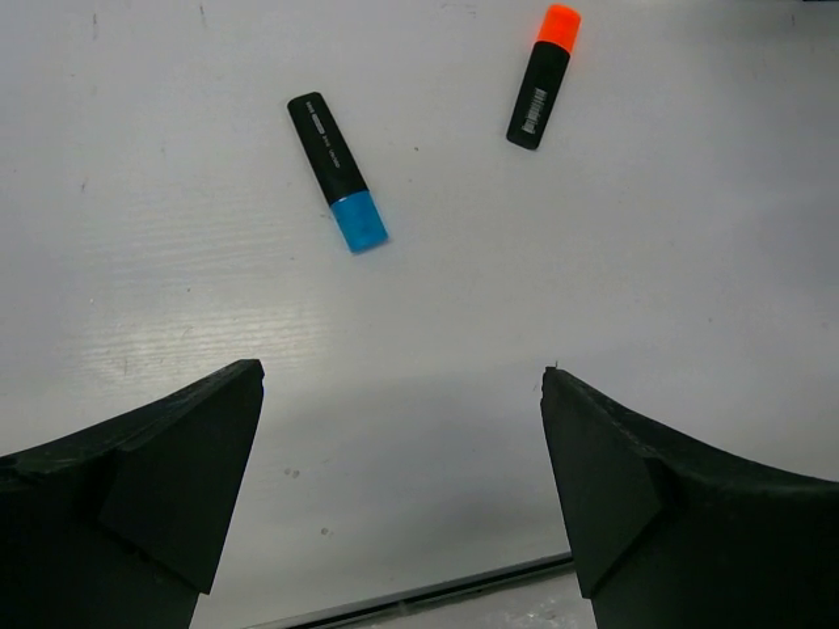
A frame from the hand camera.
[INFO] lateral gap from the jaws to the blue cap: 3.4cm to the left.
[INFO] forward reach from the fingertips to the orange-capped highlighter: 29.2cm.
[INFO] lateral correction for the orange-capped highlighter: Right.
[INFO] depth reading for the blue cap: 31.7cm.
